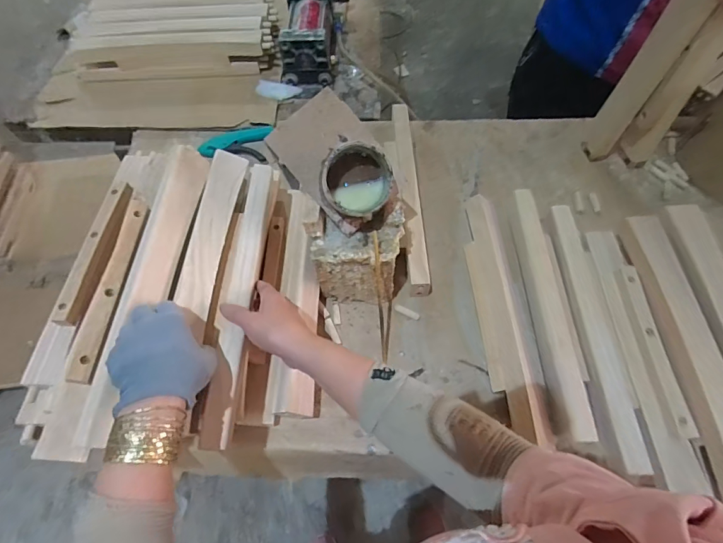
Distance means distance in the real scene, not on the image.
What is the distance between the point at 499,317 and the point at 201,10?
93.9cm

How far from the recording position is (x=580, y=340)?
542 millimetres

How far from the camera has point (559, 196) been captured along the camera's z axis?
705mm

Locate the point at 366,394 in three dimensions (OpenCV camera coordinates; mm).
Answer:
(5, 117, 384)

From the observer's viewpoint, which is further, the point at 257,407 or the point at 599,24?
the point at 599,24

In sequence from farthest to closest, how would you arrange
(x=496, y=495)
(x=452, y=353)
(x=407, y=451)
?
(x=452, y=353) → (x=407, y=451) → (x=496, y=495)

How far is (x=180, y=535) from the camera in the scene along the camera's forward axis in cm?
120.2

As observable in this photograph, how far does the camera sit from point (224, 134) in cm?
80.1

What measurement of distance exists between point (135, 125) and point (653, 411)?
3.349 feet

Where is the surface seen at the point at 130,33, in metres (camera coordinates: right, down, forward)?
(-0.510, -0.526, 0.891)

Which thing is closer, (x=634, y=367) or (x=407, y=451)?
(x=407, y=451)

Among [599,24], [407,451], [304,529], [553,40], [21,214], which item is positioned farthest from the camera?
[21,214]

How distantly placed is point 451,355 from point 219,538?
1.049 metres

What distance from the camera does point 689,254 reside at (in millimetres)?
545

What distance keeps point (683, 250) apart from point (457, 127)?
1.437ft

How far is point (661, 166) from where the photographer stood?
2.377 feet

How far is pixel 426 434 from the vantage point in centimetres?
34.8

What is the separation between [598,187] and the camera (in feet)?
2.390

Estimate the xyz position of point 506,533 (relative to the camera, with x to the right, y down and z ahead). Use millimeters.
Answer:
(86, 155, 238)

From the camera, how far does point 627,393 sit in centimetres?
50.6

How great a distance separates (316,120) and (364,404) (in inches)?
13.58

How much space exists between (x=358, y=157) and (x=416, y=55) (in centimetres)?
217.1

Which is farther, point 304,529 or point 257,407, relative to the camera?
point 304,529
